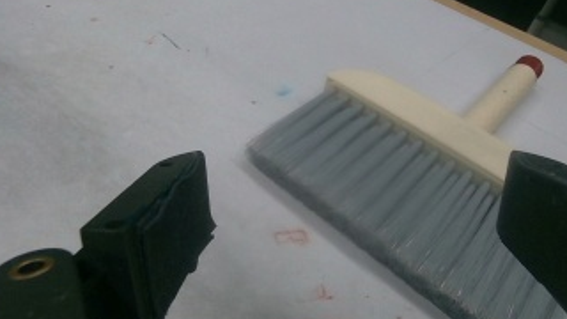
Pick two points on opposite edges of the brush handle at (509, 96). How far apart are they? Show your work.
Real span: about 2.0 cm
Opposite edges: (496, 83), (518, 104)
Span in pixels = sqrt((518 - 496)^2 + (104 - 83)^2) = 30 px
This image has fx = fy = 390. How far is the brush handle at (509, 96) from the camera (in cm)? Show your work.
Depth = focal length * real span / span in pixels = 390 * 2.0 / 30 = 26.0 cm
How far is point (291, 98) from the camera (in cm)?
23.8
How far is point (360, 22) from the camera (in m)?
0.342
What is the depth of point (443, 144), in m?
0.195
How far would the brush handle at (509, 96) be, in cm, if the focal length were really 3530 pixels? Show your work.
Depth = focal length * real span / span in pixels = 3530 * 2.0 / 30 = 235.3 cm
